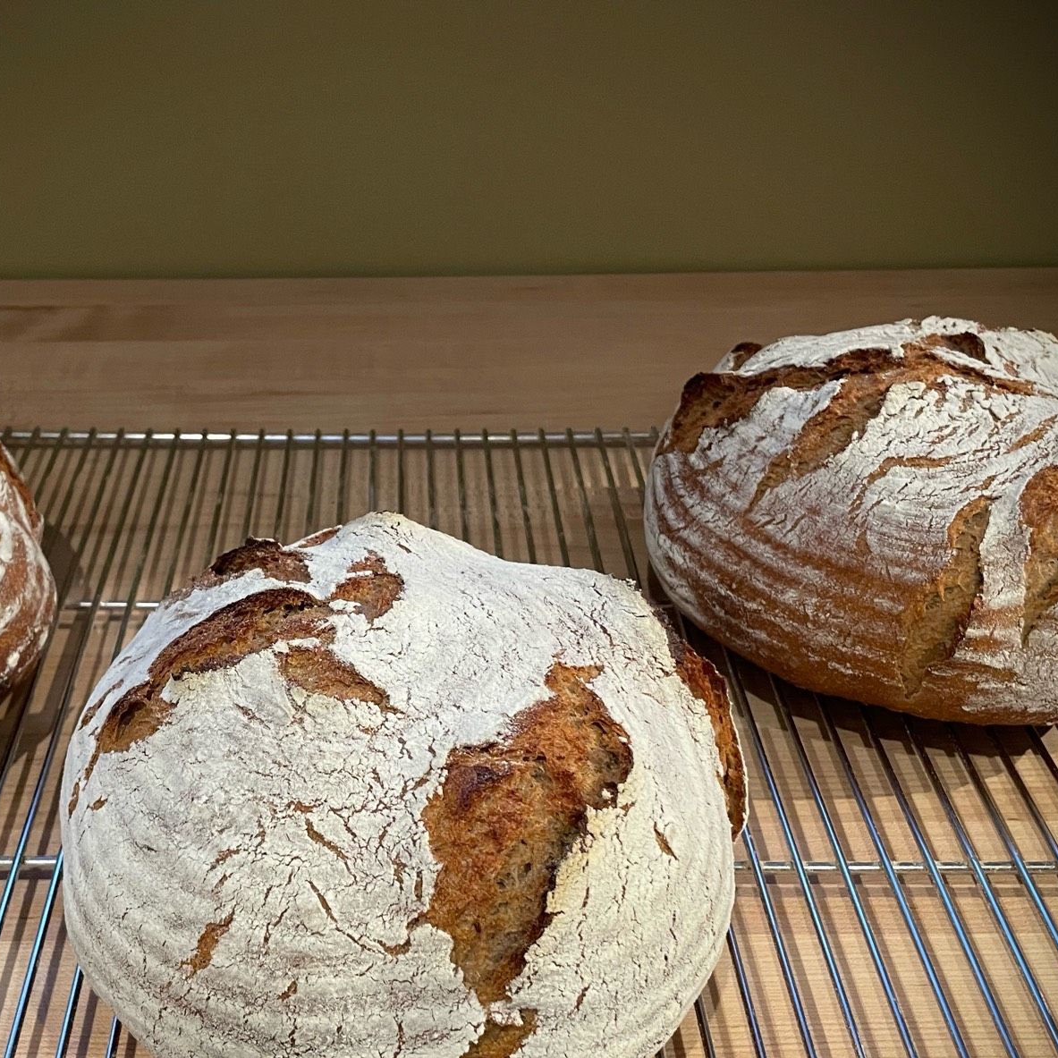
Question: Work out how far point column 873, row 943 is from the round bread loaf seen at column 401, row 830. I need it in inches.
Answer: approximately 7.2 inches

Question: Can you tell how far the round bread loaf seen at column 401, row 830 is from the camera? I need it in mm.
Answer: approximately 516 millimetres

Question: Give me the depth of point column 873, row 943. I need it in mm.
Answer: approximately 594 millimetres

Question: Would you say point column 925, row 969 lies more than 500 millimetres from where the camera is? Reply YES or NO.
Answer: YES

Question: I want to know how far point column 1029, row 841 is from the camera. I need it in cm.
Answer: approximately 63.2 centimetres

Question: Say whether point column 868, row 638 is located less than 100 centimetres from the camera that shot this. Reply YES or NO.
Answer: YES

